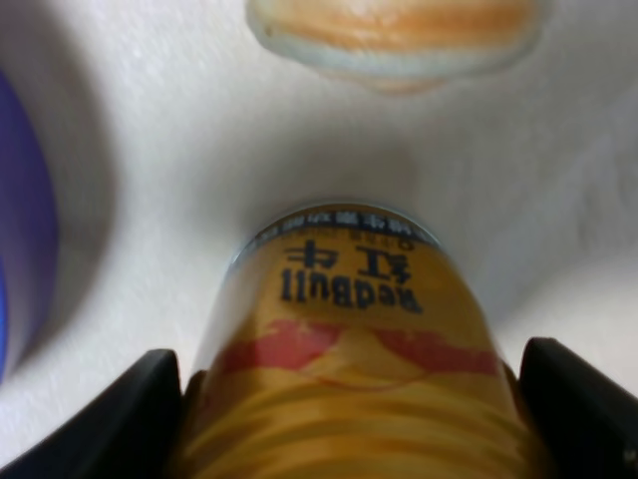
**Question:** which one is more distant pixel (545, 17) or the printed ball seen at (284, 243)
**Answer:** This image doesn't seem to have a printed ball in it.

